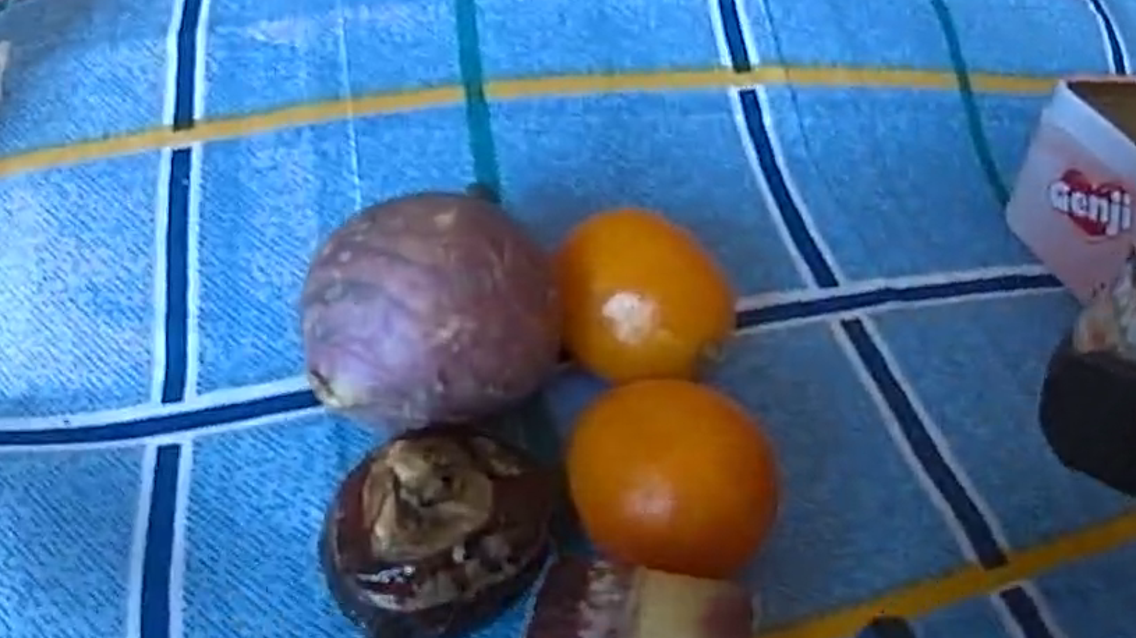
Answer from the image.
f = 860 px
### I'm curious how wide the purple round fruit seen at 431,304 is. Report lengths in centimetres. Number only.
4.6

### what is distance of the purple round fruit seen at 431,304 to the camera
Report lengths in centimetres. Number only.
13.3

